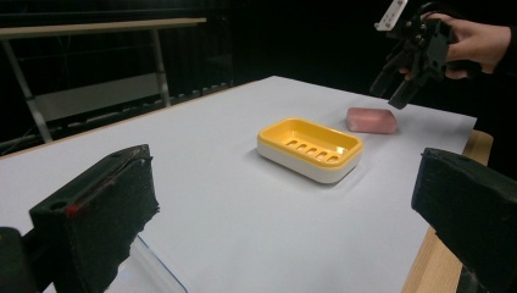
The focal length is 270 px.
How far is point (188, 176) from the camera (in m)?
0.349
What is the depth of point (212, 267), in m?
0.228
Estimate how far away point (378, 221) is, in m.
0.276
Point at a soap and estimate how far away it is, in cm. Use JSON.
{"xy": [372, 120], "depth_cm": 44.6}
